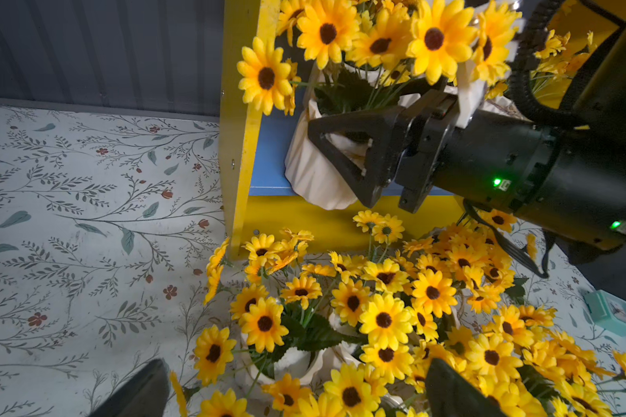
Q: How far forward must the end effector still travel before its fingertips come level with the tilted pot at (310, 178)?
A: 18.7 centimeters
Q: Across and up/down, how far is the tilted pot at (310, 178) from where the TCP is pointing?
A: right by 1.5 centimeters, up by 0.6 centimeters
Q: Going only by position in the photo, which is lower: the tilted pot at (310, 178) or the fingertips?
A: the fingertips
